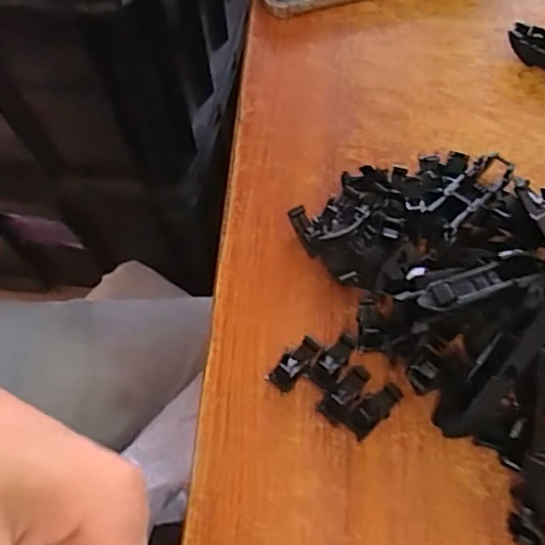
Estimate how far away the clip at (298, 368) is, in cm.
26.7
